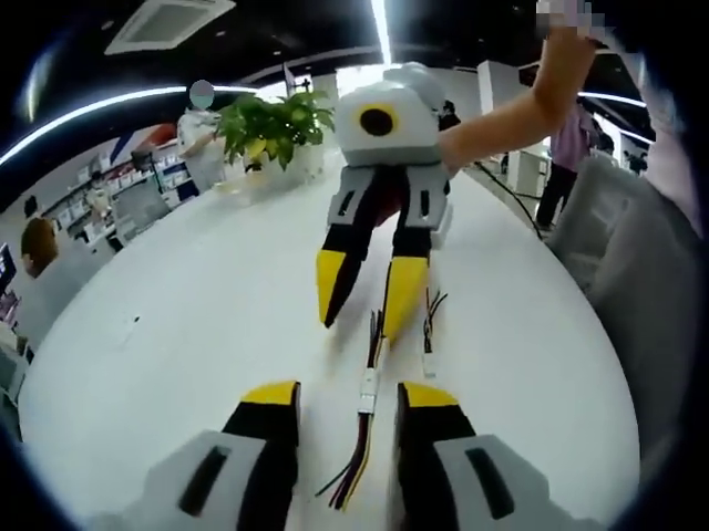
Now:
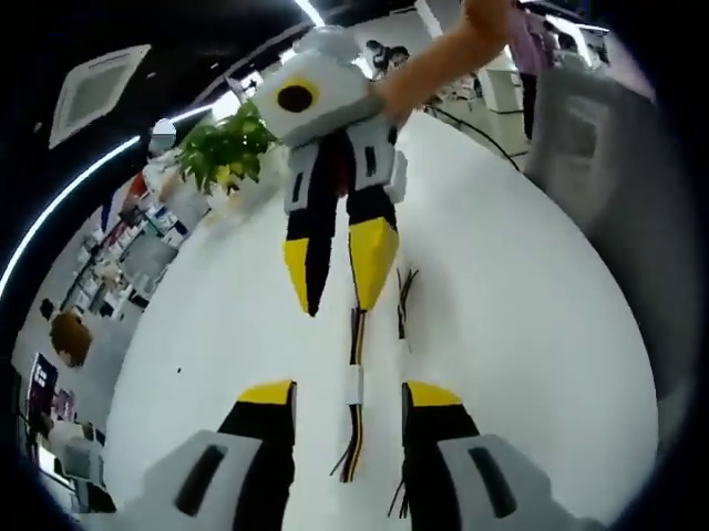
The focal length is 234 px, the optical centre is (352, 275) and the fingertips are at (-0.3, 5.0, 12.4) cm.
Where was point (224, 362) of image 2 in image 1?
[195, 329]
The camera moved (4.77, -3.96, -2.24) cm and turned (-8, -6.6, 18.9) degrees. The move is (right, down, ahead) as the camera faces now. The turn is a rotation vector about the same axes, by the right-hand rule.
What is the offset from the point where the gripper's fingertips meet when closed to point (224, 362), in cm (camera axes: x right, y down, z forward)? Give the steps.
Match in image 1: (195, 329)
Lens distortion: too large to triangulate
Depth by eye ~ 26.3 cm
Right of the camera ~ -17.0 cm
Down from the camera ~ 11.6 cm
Offset = (right, down, depth) - fingertips = (-17.0, 11.6, 26.3) - (-0.3, 5.0, 12.4) = (-16.7, 6.6, 13.9) cm
Is that point where the fingertips would close? no
